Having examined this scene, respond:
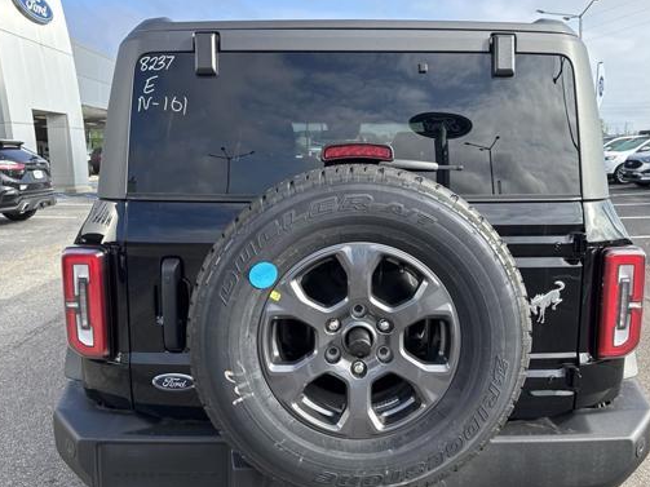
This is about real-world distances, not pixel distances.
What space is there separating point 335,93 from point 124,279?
1.03m

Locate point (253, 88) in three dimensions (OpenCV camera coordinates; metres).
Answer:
(-0.27, -0.58, 2.11)

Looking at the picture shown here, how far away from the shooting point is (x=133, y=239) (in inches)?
78.8

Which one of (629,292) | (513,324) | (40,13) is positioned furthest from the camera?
(40,13)

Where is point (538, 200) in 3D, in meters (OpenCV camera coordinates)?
(0.78, -0.16, 2.05)

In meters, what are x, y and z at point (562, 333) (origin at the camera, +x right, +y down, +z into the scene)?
(0.88, 0.33, 2.05)

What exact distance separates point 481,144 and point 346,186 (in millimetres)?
678

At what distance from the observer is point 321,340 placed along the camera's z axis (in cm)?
174

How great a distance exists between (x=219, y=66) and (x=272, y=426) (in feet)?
4.26

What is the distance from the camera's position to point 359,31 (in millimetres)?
2102

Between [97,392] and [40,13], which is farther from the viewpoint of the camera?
[40,13]

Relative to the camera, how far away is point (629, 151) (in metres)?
21.6

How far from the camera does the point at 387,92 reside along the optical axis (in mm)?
2116

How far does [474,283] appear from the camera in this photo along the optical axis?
169 centimetres

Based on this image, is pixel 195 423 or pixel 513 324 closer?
pixel 513 324

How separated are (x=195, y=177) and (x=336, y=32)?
2.47ft

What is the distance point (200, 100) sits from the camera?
2101 millimetres

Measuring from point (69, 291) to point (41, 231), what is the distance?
9842mm

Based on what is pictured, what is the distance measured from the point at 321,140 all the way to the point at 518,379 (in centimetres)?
110

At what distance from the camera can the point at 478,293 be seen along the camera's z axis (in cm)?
170

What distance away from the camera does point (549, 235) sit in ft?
6.56

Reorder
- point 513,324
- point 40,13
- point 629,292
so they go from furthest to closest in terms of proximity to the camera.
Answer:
point 40,13, point 629,292, point 513,324

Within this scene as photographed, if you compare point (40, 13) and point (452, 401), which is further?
point (40, 13)
